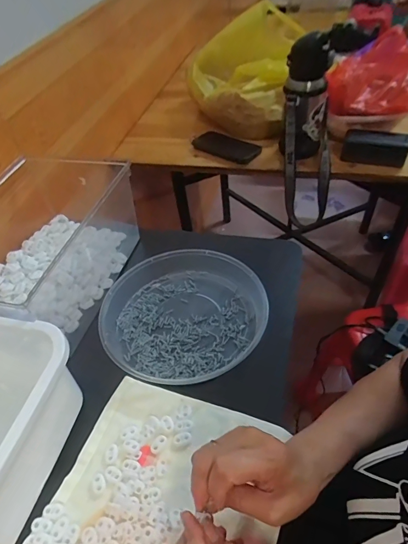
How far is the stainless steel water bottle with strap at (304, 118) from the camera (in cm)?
79.1
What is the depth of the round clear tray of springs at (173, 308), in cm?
52.6
